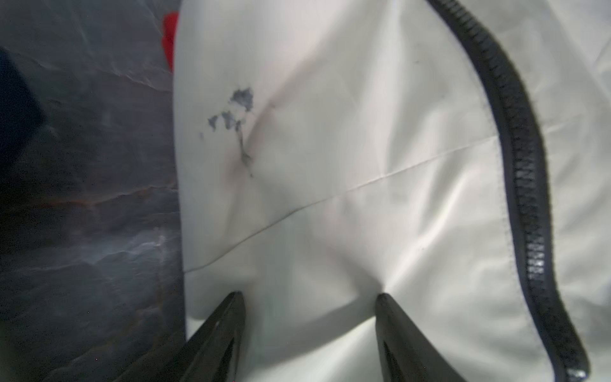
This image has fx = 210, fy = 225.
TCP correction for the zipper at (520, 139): 82 mm to the right, then 66 mm up
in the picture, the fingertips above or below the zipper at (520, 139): below
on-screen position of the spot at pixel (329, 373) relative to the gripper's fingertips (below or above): below
